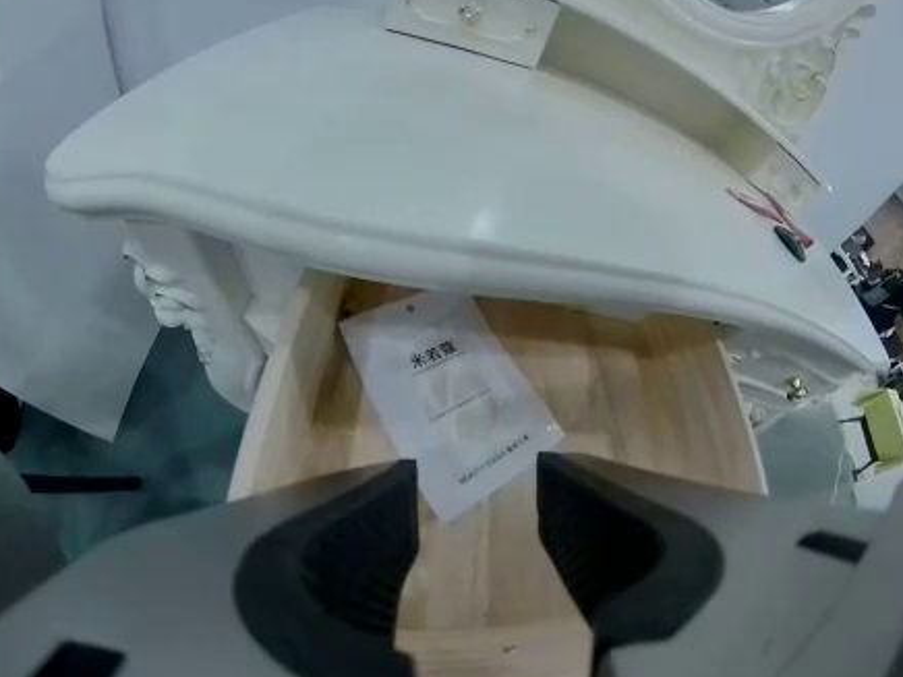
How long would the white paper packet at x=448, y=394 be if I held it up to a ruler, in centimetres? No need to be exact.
16 cm
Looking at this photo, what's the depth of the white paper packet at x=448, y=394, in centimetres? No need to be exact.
22 cm
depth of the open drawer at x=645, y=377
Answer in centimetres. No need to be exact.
28 cm
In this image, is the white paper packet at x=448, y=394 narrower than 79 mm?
No
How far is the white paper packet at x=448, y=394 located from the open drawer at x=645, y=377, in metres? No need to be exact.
0.19 m
